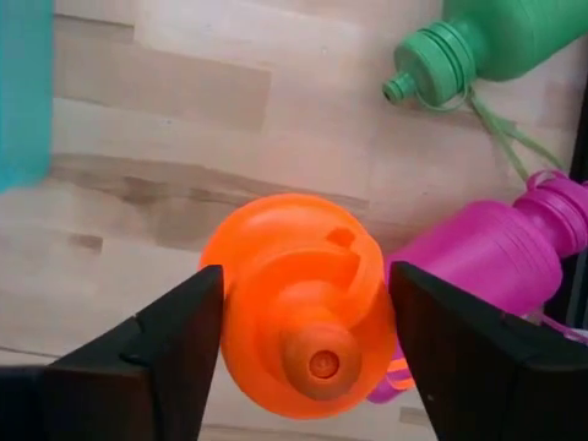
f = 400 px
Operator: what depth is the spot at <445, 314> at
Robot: Approx. 7.9 centimetres
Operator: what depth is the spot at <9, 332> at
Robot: Approx. 26.2 centimetres
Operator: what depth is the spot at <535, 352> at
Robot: Approx. 6.2 centimetres
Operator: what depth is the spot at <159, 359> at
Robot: Approx. 6.0 centimetres
